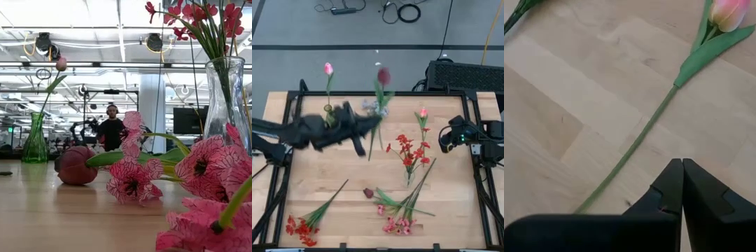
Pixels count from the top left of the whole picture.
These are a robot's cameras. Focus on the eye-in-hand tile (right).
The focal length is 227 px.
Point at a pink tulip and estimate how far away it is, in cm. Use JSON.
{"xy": [727, 12], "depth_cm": 21.4}
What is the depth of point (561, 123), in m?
0.257
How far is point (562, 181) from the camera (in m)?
0.239
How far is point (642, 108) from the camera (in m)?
0.242
